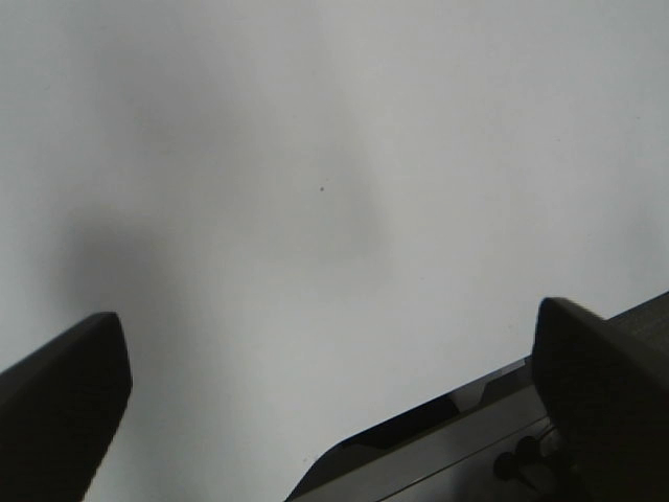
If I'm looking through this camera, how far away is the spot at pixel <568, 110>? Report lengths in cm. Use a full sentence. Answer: In camera coordinates, the spot at pixel <568, 110> has a depth of 32.1 cm.
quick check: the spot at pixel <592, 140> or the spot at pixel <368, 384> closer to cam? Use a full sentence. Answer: Of the spot at pixel <368, 384> and the spot at pixel <592, 140>, the one nearer the lens is the spot at pixel <368, 384>.
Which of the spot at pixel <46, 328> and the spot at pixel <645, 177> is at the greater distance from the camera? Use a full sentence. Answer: Looking at the spot at pixel <46, 328> and the spot at pixel <645, 177>, the one further back is the spot at pixel <645, 177>.
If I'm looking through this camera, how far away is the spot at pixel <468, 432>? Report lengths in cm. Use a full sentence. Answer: The spot at pixel <468, 432> appears at a camera distance of 30.7 cm.
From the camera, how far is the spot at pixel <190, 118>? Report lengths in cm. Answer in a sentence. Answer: The distance between the camera and the spot at pixel <190, 118> comes out to 24.4 cm.
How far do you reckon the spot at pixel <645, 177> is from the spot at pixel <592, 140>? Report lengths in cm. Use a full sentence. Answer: Taking depth into account, the spot at pixel <645, 177> and the spot at pixel <592, 140> are 5.2 cm apart.
